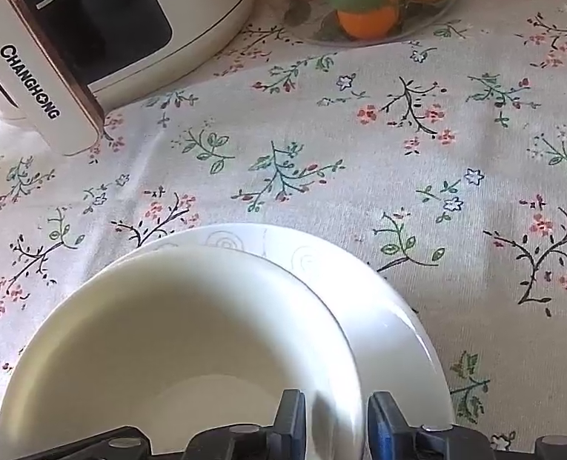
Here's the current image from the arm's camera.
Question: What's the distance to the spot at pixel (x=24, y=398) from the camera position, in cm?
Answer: about 14.6 centimetres

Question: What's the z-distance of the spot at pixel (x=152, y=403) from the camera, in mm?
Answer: about 166 millimetres

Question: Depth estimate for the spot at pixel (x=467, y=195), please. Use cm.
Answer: about 24.6 centimetres

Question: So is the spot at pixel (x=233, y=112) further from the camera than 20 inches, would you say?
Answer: no

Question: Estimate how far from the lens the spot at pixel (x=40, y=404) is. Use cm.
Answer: about 14.8 centimetres

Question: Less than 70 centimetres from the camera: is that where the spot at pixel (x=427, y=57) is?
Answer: yes

